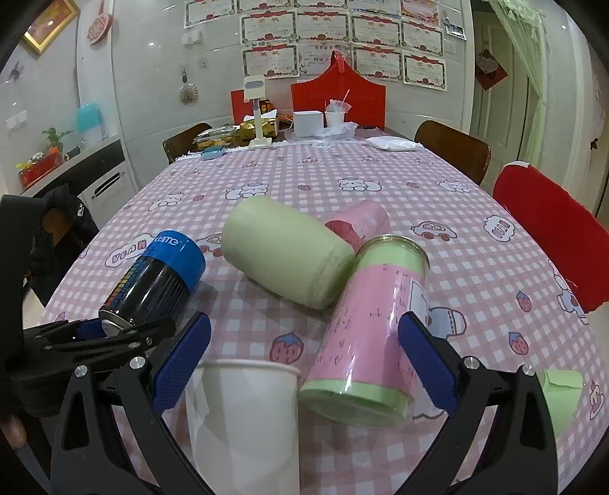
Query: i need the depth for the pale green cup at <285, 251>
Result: 180 millimetres
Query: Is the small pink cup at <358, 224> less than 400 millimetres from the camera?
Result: yes
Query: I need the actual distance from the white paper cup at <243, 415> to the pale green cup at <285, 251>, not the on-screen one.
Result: 121 millimetres
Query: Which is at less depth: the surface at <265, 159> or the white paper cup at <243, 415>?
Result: the white paper cup at <243, 415>
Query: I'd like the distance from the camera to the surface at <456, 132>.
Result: 649 millimetres
